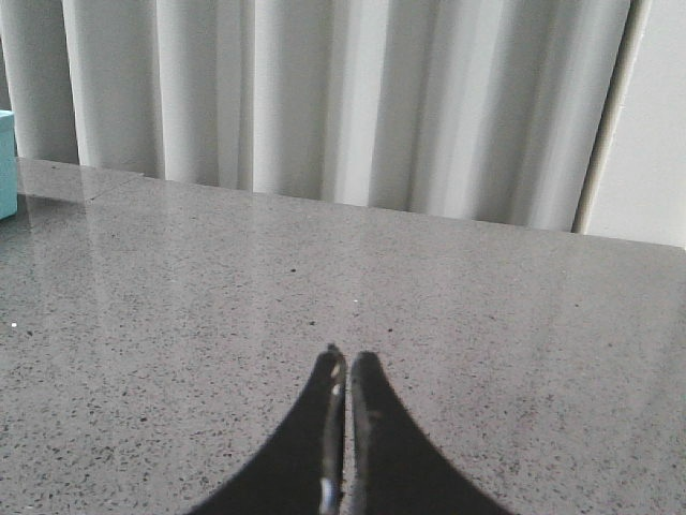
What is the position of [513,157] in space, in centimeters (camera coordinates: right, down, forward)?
(20.6, -11.0, 65.0)

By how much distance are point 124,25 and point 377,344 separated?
54.8 cm

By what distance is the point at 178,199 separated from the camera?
0.63 metres

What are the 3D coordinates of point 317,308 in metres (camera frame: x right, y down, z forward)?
(-0.024, 0.050, 0.421)

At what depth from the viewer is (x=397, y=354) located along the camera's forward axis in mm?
369

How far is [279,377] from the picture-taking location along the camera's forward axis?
13.25 inches

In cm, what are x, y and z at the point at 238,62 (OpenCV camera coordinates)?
(-13.5, -22.9, 65.8)

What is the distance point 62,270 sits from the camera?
0.44m

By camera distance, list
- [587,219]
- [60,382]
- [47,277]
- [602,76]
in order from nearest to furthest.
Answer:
[60,382]
[47,277]
[602,76]
[587,219]

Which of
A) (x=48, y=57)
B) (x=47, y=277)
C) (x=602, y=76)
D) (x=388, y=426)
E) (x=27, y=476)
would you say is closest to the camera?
(x=388, y=426)

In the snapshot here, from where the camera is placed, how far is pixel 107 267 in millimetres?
455

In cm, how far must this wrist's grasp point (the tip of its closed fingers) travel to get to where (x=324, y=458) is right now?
4.4

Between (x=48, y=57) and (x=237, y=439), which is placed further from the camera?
(x=48, y=57)

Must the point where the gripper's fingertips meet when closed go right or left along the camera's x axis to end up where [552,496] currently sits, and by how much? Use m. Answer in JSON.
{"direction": "right", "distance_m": 0.103}

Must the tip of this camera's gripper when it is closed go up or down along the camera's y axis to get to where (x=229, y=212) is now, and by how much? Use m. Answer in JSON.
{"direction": "up", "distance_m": 0.070}

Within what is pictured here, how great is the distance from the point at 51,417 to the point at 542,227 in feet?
1.82

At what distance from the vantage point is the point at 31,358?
334 millimetres

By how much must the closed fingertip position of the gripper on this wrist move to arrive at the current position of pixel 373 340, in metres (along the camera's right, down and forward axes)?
(0.019, 0.037, 0.267)

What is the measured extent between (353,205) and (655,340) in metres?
0.37

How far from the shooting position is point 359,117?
2.129 ft

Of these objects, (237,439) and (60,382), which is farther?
(60,382)

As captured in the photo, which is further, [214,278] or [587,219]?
[587,219]

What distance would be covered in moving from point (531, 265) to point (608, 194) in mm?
162

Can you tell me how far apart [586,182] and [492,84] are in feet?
0.54

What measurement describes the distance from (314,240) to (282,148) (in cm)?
18.4

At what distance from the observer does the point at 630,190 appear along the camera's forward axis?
0.61 meters

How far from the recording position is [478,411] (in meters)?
0.32
